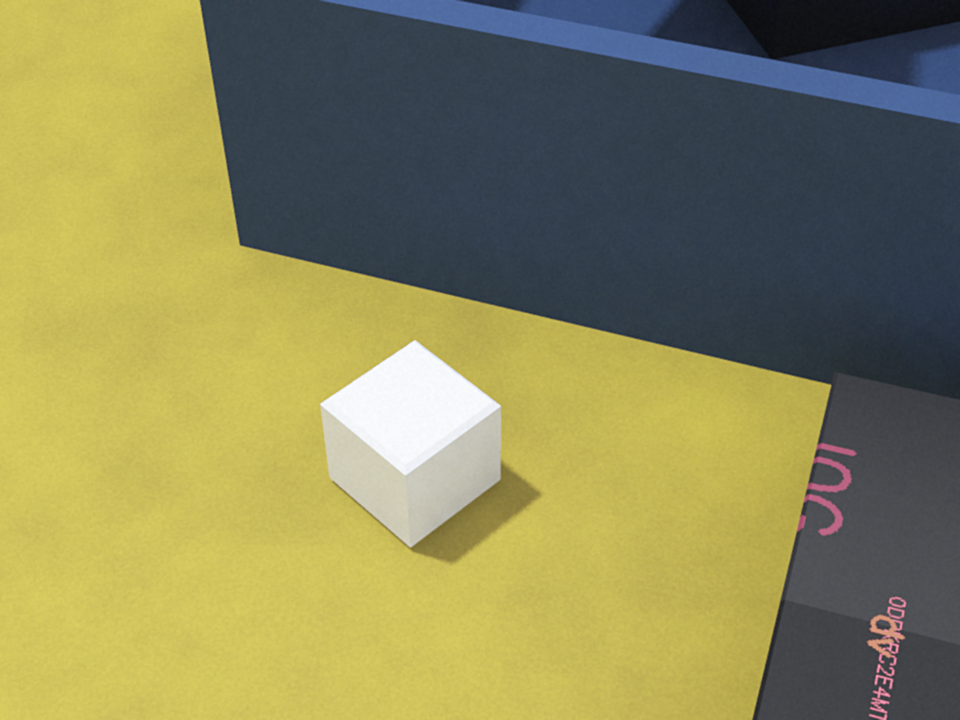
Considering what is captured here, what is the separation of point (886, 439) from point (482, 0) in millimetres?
204

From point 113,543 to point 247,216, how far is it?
0.091m

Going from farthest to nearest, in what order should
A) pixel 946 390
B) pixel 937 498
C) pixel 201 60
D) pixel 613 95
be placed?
1. pixel 201 60
2. pixel 946 390
3. pixel 613 95
4. pixel 937 498

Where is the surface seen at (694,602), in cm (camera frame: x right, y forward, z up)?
(4.2, 30.1, -4.7)

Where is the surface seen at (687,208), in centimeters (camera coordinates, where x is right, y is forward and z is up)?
(4.3, 31.9, 3.1)

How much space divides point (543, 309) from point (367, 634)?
0.307 ft

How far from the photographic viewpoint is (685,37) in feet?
1.399

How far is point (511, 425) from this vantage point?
333 mm

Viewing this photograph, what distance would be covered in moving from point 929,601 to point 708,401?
8.3cm

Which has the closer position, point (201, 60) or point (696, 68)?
point (696, 68)

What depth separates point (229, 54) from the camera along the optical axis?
1.087 feet

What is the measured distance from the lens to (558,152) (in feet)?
1.049

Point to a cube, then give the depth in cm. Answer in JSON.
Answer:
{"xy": [412, 442], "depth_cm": 29.7}

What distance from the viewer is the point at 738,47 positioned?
42.3 cm

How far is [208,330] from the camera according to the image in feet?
1.160

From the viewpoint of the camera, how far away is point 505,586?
0.304 meters

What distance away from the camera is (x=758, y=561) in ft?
1.009

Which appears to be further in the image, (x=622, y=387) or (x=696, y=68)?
(x=622, y=387)
